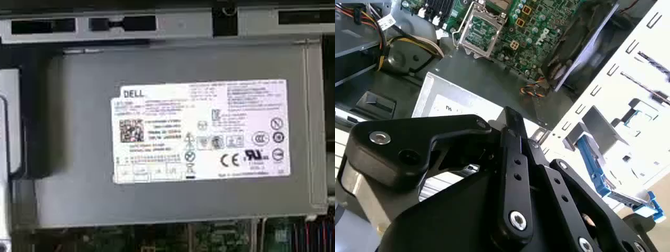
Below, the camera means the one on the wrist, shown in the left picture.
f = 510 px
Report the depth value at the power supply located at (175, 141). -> About 22.3 centimetres.
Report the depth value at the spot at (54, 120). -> About 21.9 centimetres.
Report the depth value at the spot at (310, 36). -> About 22.4 centimetres.
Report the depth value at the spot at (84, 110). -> About 22.0 centimetres.
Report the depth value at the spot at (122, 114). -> About 22.2 centimetres.
